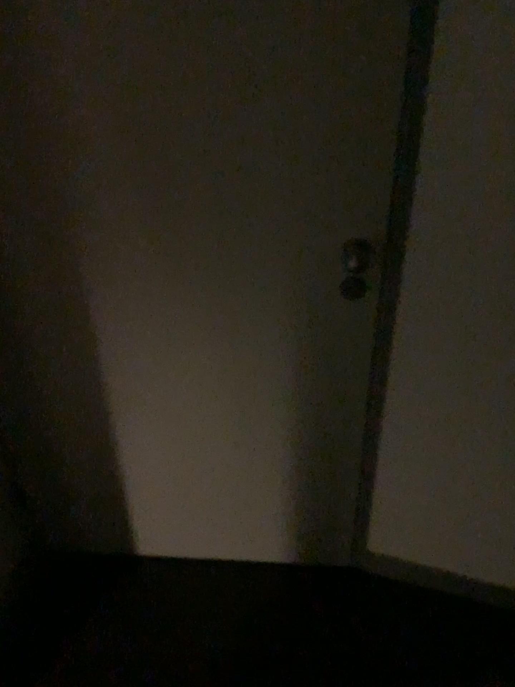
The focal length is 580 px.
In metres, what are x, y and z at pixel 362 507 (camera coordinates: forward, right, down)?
(1.58, 0.29, 0.47)

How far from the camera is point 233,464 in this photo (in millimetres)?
1522

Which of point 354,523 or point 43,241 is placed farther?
point 354,523

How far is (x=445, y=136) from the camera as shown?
3.37ft

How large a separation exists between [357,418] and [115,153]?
2.64ft

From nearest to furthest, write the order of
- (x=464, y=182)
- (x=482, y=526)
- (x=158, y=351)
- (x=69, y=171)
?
(x=464, y=182), (x=69, y=171), (x=158, y=351), (x=482, y=526)

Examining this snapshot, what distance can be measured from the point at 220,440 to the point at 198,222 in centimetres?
58

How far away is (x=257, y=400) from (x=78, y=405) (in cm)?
45

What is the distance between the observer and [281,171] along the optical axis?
109cm

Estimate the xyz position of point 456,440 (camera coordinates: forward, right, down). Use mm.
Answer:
(1368, 469, 245)

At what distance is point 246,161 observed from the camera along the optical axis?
1.08 meters

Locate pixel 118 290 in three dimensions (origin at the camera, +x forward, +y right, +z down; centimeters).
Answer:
(126, -30, -10)

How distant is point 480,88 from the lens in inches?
38.1

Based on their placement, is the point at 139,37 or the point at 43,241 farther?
the point at 43,241

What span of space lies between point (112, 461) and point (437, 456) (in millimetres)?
837

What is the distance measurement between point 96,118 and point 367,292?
0.63 m

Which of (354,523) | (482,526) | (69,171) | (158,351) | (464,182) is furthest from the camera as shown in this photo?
(354,523)

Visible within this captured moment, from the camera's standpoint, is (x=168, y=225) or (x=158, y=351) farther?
(x=158, y=351)

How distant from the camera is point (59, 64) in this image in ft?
3.35

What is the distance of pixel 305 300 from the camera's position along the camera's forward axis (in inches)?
48.7

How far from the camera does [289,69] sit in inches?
39.1

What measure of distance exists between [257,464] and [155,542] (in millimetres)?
462

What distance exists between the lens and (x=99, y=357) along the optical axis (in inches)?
53.7
